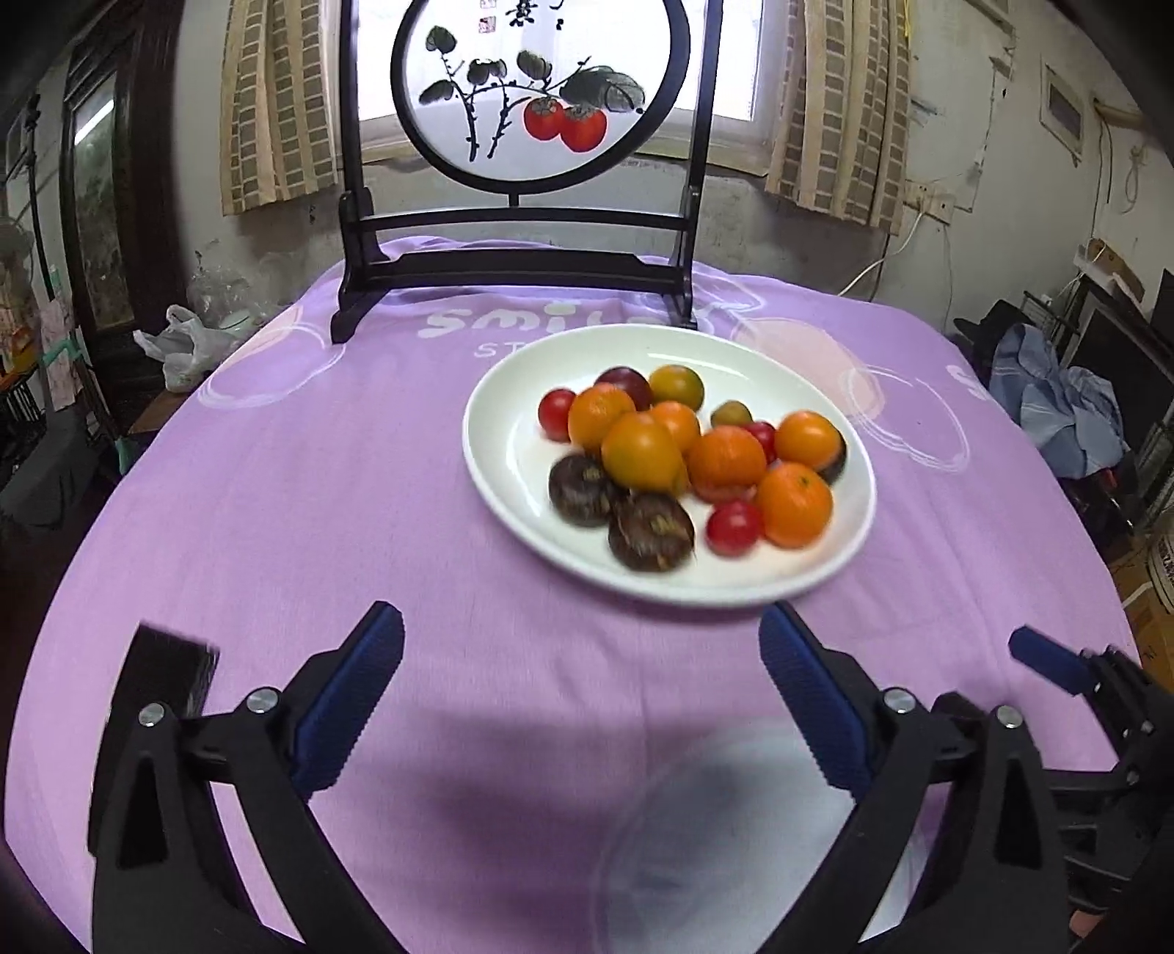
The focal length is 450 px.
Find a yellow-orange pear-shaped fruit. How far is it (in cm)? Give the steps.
Position in the image: (642, 453)
Edge pixels: (601, 447), (682, 457)
Size in pixels = sqrt((682 - 601)^2 + (457 - 447)^2) = 82 px
Physical size: about 4.1 cm
Depth = focal length * physical size / size in pixels = 450 * 4.1 / 82 = 22.5 cm
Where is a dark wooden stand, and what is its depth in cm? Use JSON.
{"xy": [513, 257], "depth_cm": 41.5}
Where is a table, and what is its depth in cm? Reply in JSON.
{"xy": [293, 478], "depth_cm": 25.2}
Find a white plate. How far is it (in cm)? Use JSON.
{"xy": [513, 470], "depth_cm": 26.1}
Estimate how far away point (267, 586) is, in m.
0.198
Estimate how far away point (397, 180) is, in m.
0.837
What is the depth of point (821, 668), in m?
0.080
